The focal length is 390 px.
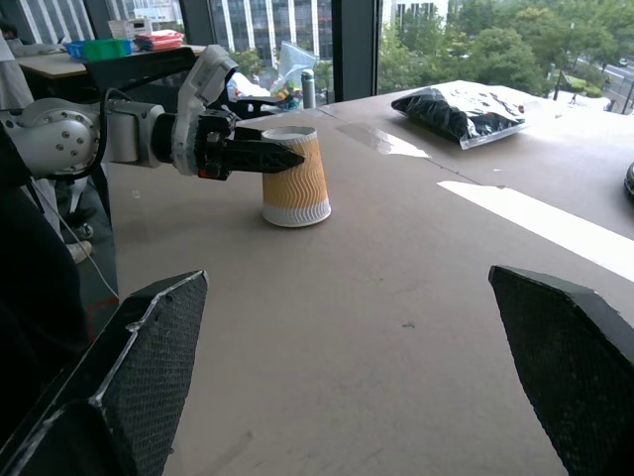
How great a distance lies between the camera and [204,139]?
0.358m

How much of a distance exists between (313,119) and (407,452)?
58.2cm

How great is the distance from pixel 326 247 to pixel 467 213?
0.146 meters

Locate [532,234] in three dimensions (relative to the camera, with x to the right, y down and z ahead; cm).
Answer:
(19.6, -0.3, 34.8)

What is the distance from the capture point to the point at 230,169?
369 mm

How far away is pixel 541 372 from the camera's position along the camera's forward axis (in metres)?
0.079

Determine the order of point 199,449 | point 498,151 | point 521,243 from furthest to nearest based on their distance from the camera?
point 498,151, point 521,243, point 199,449

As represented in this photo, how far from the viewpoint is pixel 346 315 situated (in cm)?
28.9

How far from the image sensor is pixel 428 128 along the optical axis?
1.999 ft

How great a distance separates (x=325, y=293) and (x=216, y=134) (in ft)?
0.578

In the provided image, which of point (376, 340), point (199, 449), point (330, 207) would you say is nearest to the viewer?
point (199, 449)

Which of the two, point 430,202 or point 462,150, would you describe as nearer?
point 430,202

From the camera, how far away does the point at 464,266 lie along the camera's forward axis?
320 mm

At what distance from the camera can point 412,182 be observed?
1.492 ft

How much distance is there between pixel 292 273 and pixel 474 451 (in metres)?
0.188

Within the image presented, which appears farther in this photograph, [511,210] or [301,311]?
[511,210]

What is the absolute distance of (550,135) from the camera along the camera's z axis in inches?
21.66

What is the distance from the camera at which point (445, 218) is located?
0.384 meters

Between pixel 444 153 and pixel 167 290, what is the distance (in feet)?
1.663

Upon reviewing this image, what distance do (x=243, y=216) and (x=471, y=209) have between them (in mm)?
236

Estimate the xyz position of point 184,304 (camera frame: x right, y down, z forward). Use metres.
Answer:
(-0.029, 0.015, 0.086)

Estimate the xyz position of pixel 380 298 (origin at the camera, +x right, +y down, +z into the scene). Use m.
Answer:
(0.052, 0.047, 0.300)

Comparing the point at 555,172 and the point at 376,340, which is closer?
the point at 376,340
